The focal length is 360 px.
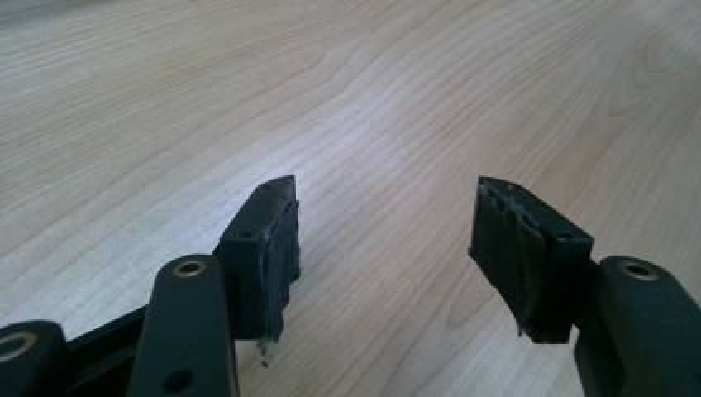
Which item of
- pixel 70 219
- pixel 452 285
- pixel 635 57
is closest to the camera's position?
pixel 70 219

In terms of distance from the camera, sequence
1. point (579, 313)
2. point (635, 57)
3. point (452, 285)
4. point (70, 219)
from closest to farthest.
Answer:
point (579, 313)
point (70, 219)
point (452, 285)
point (635, 57)

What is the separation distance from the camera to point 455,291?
149 millimetres

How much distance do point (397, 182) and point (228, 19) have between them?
0.113 m

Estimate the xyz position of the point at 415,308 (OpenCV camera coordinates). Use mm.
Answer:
(26, 43, 141)

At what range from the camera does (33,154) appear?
0.408 ft

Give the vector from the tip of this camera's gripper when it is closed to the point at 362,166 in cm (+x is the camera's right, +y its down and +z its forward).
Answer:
(-0.4, -1.6, 4.9)

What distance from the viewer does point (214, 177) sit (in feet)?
0.458

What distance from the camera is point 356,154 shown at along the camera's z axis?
16.2cm

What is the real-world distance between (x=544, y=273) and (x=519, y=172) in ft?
0.421

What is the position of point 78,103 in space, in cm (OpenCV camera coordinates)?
(-10.4, -3.6, 13.6)

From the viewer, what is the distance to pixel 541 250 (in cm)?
7.2

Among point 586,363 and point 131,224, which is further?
point 131,224

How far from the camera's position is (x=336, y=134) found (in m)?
0.163

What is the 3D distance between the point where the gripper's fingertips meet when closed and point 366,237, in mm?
39

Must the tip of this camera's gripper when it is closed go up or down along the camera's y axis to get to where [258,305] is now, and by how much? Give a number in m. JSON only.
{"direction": "down", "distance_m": 0.020}

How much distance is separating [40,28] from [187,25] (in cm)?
5.5

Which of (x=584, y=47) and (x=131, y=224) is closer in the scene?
(x=131, y=224)

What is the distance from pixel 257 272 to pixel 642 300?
0.068 m

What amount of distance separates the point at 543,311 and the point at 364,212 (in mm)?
87

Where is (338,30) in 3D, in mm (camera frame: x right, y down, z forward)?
(-7, -89, 190)

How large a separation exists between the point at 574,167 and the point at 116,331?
0.720ft

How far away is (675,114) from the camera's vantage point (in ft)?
0.822

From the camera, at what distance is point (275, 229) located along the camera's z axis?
0.078 m

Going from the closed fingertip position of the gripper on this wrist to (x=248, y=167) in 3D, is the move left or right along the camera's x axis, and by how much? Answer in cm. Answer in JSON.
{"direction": "left", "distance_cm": 5.1}

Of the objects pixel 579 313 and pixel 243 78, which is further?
pixel 243 78

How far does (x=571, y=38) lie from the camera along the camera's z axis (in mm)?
252
